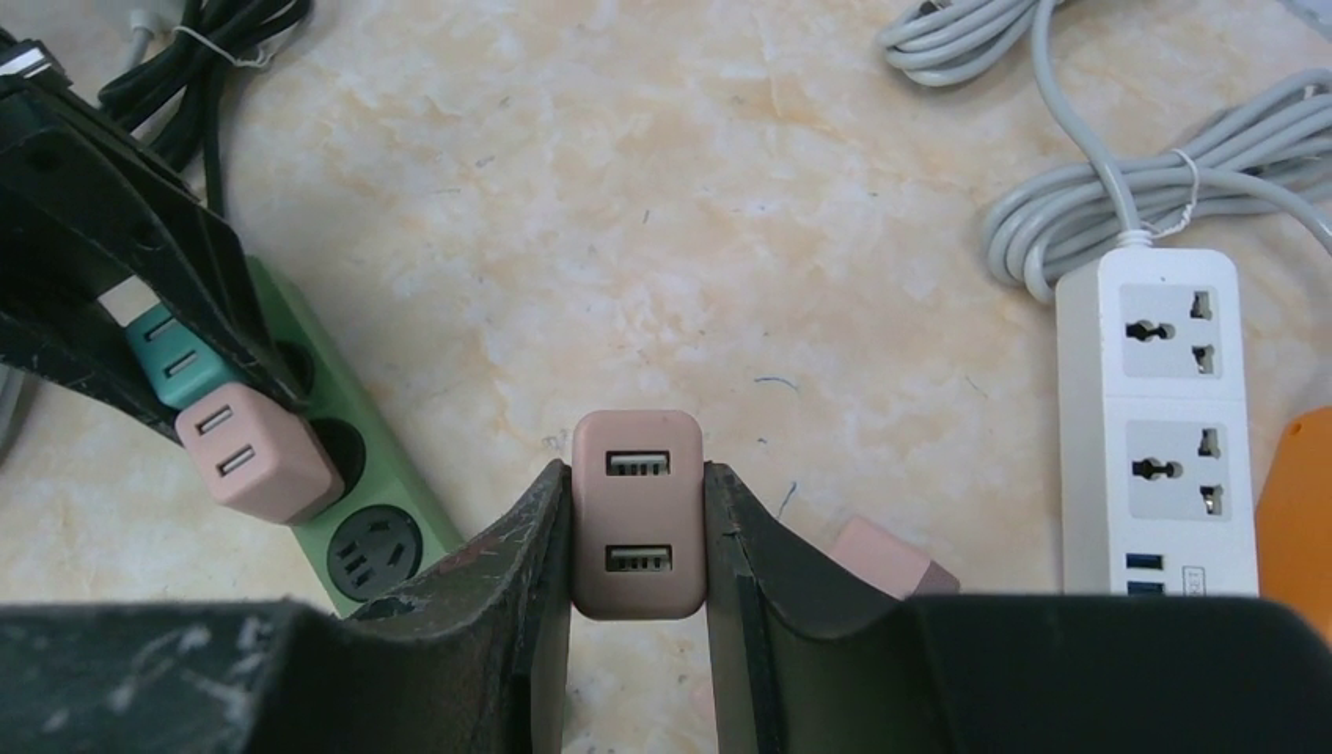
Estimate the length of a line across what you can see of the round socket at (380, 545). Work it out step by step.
Physical size ≈ 3.7 cm
Edges: (328, 572), (418, 527)
Size in the image = √((418 − 328)² + (572 − 527)²) = 101 px
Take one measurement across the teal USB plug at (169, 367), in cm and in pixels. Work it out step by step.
Physical size ≈ 2.2 cm
Edges: (152, 385), (198, 339)
Size in the image = √((198 − 152)² + (385 − 339)²) = 65 px
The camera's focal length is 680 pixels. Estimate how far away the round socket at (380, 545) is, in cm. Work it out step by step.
Distance = focal length × physical size ÷ size in the image = 680 × 3.7 ÷ 101 = 24.9 cm
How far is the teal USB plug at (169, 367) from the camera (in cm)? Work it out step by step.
Distance = focal length × physical size ÷ size in the image = 680 × 2.2 ÷ 65 = 23.0 cm
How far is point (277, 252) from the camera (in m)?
0.338
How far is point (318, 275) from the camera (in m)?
0.333
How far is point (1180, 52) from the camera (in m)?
0.347
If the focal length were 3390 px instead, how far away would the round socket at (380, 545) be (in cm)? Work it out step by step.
Distance = focal length × physical size ÷ size in the image = 3390 × 3.7 ÷ 101 = 124.2 cm
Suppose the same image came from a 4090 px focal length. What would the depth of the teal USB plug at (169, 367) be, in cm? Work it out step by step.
Distance = focal length × physical size ÷ size in the image = 4090 × 2.2 ÷ 65 = 138.4 cm
